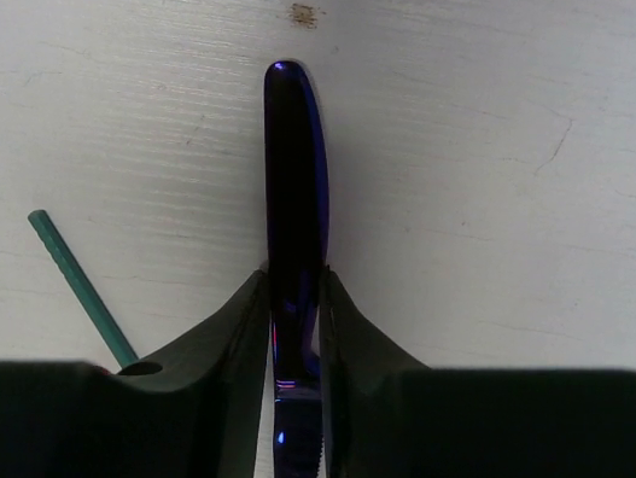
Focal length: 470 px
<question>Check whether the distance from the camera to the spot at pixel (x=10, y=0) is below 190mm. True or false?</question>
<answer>true</answer>
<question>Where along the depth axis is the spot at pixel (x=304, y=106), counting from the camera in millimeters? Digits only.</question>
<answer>120</answer>
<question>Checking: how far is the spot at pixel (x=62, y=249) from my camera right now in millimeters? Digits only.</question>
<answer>144</answer>
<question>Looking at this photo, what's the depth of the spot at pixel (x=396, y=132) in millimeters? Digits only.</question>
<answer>126</answer>
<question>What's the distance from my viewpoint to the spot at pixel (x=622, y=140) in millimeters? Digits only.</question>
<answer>126</answer>
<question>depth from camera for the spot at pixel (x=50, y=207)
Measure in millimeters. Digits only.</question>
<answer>137</answer>
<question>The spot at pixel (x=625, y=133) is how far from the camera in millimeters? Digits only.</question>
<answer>125</answer>
